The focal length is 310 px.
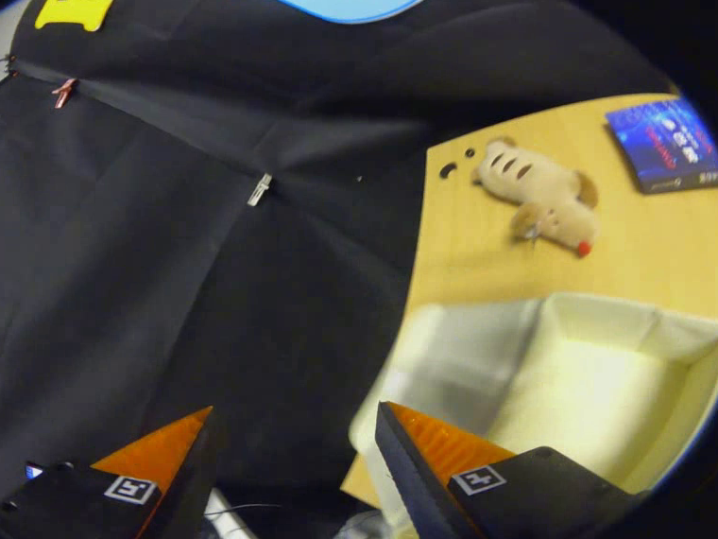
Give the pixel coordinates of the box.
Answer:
(593, 379)

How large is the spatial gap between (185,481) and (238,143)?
845 millimetres

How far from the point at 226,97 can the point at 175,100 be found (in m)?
0.142

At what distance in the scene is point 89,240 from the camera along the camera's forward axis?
47.7cm

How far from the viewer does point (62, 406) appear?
0.354 metres

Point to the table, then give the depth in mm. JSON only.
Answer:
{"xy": [490, 254], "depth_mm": 461}

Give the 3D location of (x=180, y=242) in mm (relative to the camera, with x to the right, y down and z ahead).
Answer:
(-401, -77, 622)

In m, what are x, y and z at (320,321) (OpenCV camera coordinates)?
(-0.100, 0.158, 0.815)

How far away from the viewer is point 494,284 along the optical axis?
43.1 cm

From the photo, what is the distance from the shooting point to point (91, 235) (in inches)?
18.95

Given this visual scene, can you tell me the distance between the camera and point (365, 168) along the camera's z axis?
0.836 metres

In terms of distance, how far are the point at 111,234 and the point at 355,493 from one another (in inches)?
30.13

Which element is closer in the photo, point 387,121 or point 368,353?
point 387,121

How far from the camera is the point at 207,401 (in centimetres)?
58.0

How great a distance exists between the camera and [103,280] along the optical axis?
48.7 centimetres

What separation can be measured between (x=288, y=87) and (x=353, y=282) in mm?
633

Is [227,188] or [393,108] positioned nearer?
[393,108]

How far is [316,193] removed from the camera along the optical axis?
859 millimetres
